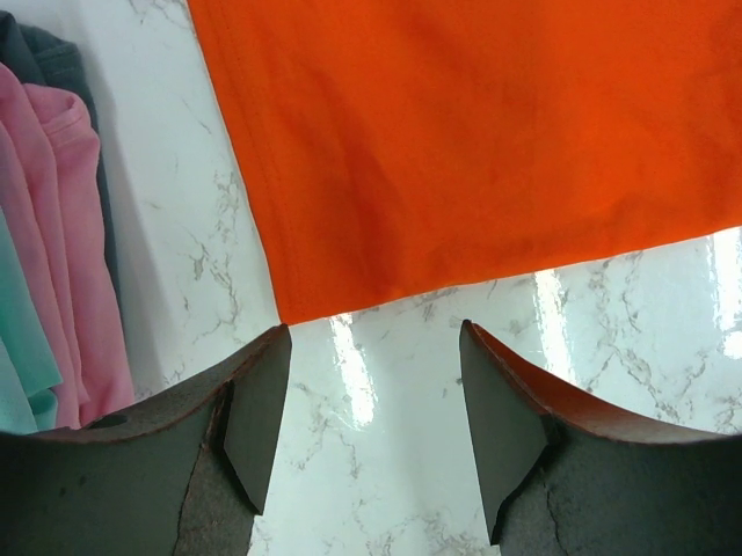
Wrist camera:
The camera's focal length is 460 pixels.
left or right from the fingertips to the orange cloth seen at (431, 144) - Right.
depth to the orange cloth - 226 millimetres.
